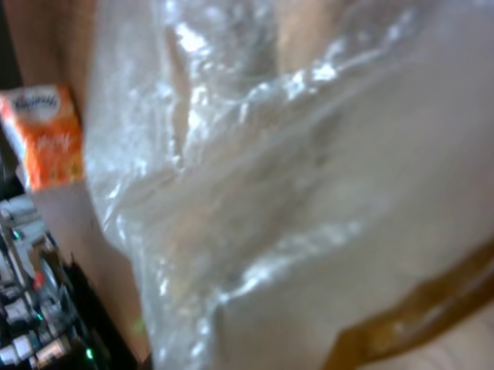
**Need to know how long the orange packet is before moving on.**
Around 7.4 centimetres

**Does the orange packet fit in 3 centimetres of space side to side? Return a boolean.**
False

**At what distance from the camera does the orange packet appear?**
Around 24.6 centimetres

